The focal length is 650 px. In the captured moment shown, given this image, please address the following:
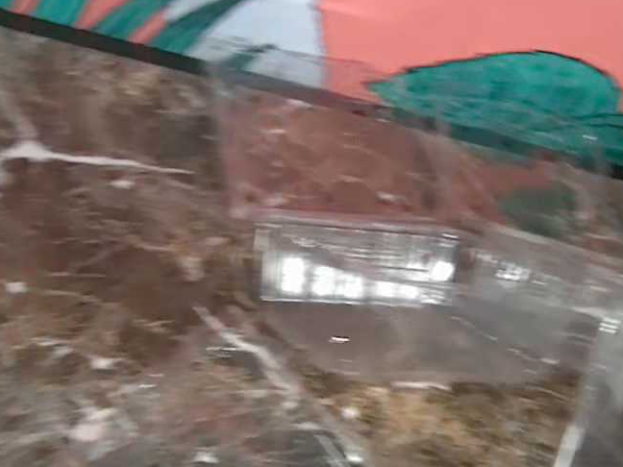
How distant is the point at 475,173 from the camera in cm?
56.0

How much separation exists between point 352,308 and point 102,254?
167mm

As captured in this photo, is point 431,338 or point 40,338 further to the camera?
point 431,338

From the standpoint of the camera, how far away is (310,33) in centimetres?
50.8

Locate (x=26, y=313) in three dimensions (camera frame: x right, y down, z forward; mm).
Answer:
(-154, 40, 327)

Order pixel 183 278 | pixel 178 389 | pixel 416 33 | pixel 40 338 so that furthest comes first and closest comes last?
pixel 416 33 → pixel 183 278 → pixel 178 389 → pixel 40 338

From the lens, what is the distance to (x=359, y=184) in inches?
19.36

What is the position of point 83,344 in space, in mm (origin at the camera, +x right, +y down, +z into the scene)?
(-126, 57, 335)

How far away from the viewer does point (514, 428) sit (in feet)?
1.492

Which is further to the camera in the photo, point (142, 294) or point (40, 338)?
point (142, 294)

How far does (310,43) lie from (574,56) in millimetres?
216

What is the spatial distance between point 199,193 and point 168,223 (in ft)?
0.107

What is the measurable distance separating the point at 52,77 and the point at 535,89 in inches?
15.77

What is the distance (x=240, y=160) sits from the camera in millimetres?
449

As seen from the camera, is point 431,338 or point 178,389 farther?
point 431,338

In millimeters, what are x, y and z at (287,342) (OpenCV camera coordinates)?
(-17, 65, 400)

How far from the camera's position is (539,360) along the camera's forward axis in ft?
1.623

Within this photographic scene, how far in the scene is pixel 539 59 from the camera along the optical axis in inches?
22.55

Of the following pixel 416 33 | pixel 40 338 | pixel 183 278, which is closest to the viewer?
pixel 40 338

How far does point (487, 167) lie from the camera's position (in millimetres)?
570

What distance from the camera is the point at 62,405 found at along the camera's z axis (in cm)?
31.4

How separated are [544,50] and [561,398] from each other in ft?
0.835

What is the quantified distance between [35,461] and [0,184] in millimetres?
152
